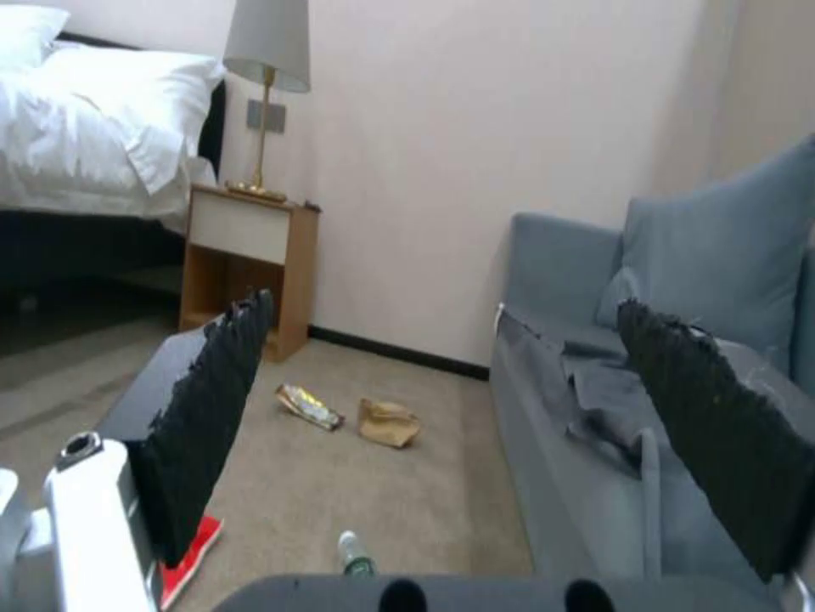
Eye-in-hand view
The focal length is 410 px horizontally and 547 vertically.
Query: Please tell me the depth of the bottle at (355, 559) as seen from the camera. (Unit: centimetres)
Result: 64.7 centimetres
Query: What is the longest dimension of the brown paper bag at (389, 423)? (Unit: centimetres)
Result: 17.6 centimetres
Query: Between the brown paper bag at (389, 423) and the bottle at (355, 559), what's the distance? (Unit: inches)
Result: 20.8 inches
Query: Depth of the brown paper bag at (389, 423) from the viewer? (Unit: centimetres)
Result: 117.3 centimetres
